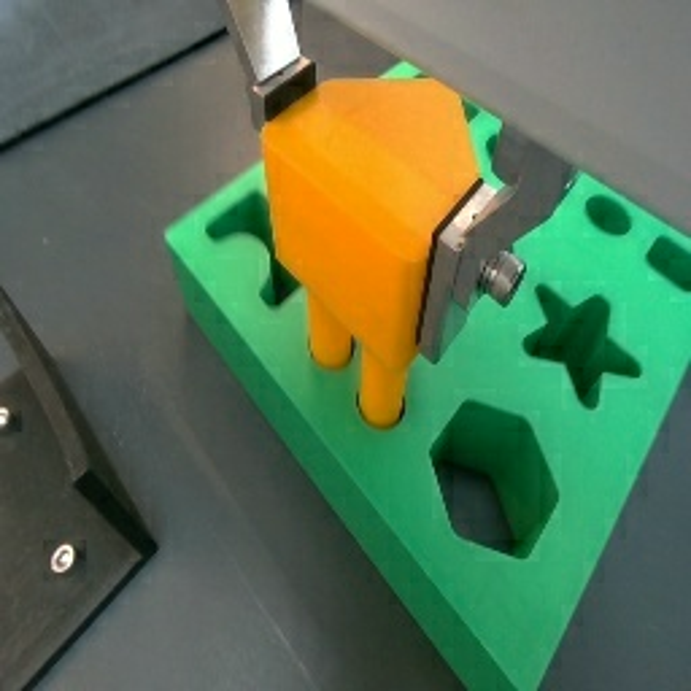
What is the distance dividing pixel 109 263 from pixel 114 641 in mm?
186

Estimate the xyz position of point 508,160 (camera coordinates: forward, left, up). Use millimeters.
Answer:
(94, -39, 31)

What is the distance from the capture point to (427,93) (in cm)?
14.4

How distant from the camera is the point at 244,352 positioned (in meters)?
0.218

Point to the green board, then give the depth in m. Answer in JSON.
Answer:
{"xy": [538, 581], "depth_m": 0.163}

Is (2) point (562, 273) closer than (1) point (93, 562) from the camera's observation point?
No

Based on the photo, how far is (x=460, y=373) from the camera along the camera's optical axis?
0.204 meters

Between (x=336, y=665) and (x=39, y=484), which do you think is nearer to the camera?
(x=336, y=665)

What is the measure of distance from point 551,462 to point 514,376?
0.114ft

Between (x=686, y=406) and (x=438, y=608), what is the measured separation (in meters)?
0.205

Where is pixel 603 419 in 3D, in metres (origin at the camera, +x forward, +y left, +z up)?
(0.196, -0.125, -0.026)

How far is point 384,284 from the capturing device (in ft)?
0.404

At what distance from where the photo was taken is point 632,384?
0.205 meters

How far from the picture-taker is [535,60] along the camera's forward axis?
6.8cm

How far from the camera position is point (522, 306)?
224mm

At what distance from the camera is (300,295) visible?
0.729 feet

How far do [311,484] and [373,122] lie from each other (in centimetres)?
14.9

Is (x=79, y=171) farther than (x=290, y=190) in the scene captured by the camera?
Yes
